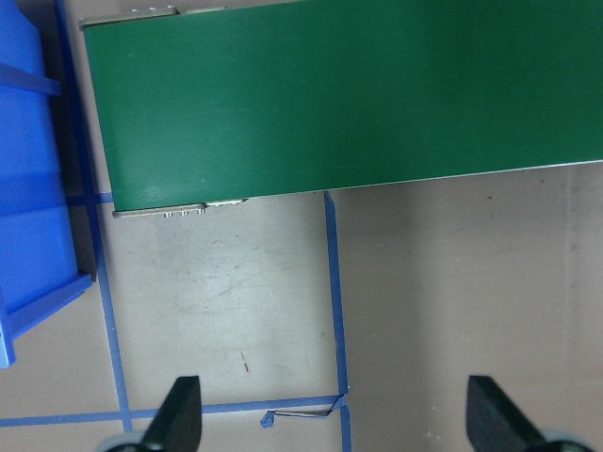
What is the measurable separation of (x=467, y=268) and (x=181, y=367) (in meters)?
0.32

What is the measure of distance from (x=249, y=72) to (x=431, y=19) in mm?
152

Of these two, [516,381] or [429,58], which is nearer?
[429,58]

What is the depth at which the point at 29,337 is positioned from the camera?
464mm

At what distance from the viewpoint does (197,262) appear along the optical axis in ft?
1.48

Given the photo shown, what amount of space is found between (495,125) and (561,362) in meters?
0.28

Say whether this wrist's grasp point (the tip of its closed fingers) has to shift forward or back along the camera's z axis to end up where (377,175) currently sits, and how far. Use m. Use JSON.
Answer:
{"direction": "forward", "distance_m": 0.205}

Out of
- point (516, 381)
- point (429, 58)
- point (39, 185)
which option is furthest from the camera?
point (516, 381)

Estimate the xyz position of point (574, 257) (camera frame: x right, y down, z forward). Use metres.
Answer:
(0.278, 0.031, 0.448)

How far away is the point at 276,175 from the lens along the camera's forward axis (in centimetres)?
36.6

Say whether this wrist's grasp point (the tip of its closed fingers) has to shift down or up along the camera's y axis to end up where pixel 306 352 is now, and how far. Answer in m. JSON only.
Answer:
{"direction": "down", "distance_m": 0.076}

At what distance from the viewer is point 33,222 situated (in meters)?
0.38

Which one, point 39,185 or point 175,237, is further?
point 175,237

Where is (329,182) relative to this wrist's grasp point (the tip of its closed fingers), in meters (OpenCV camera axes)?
(0.009, -0.096, 0.206)

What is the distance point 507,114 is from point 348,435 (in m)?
0.36

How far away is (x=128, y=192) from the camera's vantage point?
1.219 feet

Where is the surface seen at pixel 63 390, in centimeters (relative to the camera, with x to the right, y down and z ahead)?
(-26.2, 17.7, 47.4)

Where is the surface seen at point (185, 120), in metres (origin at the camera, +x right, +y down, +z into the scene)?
(-0.098, -0.089, 0.362)

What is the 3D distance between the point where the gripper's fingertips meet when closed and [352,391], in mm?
338

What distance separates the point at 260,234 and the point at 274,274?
0.147 ft

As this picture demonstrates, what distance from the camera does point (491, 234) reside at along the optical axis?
17.50 inches

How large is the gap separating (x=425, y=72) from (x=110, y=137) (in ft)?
0.87

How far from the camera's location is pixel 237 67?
0.35 meters

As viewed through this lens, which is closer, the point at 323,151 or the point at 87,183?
the point at 323,151

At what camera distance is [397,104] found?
0.36 metres

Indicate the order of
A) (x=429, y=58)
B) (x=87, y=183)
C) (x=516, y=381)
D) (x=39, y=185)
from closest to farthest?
(x=429, y=58) → (x=39, y=185) → (x=87, y=183) → (x=516, y=381)

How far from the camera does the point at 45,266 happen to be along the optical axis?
1.286 feet
